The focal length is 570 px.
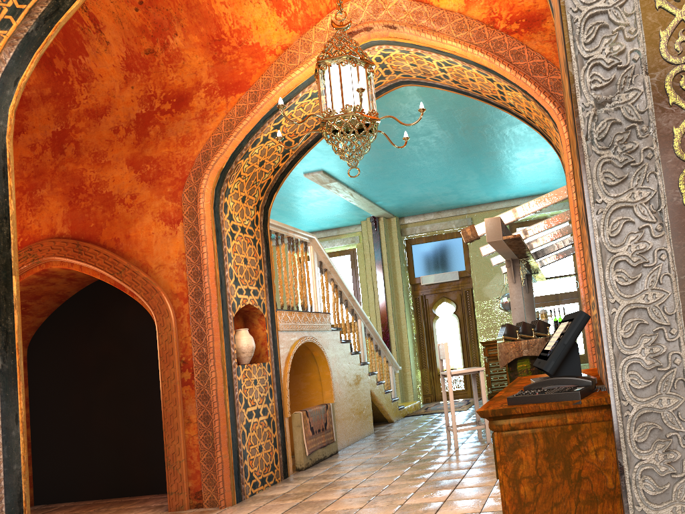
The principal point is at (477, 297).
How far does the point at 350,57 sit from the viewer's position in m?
4.43

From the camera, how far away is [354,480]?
6.00 m

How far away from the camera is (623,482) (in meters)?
1.89

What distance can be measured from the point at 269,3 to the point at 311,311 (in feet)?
12.4

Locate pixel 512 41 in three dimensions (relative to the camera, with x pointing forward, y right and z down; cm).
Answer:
(533, 26, -240)

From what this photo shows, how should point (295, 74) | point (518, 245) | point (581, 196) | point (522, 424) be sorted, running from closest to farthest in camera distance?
point (522, 424), point (581, 196), point (295, 74), point (518, 245)

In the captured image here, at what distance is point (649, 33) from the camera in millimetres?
1966

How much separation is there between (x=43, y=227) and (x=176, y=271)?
5.53ft

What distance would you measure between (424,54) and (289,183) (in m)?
5.01

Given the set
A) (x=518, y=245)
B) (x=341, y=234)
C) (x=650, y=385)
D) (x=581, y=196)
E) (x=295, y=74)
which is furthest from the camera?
(x=341, y=234)

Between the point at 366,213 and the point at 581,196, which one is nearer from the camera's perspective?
the point at 581,196

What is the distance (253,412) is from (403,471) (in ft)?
5.71

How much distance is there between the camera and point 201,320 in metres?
5.71

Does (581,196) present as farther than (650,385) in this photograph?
Yes

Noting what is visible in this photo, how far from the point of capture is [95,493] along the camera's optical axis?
6718 mm

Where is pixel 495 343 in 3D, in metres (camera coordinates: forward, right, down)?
(12.45, 0.36, 1.00)

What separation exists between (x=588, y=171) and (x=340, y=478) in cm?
525

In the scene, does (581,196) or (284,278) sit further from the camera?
(284,278)

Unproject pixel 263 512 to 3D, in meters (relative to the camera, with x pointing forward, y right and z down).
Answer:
(5.14, -1.91, 1.93)

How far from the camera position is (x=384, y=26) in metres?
5.45

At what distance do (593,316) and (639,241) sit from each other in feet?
2.98

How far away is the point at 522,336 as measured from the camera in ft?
21.9

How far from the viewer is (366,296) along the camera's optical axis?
1363 centimetres
